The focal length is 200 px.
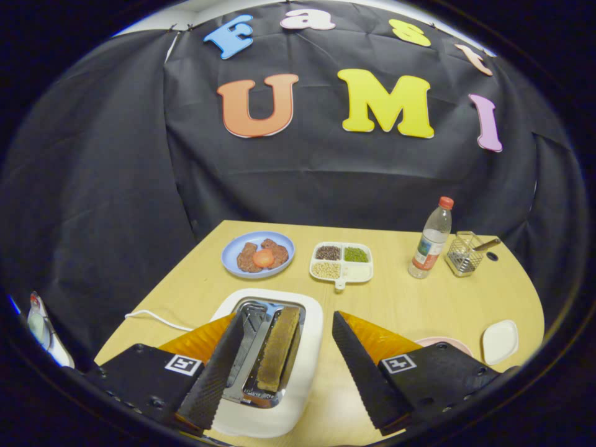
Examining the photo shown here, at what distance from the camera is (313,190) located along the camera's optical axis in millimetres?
767

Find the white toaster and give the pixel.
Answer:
(269, 354)

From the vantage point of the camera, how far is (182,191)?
0.776 meters

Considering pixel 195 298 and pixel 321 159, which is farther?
pixel 321 159

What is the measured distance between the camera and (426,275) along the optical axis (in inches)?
16.55

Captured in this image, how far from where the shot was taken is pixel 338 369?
238mm

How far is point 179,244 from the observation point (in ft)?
2.596

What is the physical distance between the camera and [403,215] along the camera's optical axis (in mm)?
744

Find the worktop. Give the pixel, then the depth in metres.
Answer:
[424, 298], 0.363 metres

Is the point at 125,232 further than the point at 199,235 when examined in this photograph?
No

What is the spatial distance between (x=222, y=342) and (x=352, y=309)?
1.134 feet

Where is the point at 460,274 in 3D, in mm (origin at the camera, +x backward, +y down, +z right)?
(-393, 156, 449)

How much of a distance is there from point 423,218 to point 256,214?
2.377 ft

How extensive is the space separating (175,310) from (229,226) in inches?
17.33

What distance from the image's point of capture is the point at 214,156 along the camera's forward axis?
2.386 ft

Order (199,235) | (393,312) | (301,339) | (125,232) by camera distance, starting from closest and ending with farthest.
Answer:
(301,339) → (393,312) → (125,232) → (199,235)

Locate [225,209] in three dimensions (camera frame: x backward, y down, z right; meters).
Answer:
(-0.862, -0.074, -0.326)

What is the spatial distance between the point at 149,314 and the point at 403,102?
1.098 metres

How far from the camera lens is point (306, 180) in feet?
2.471
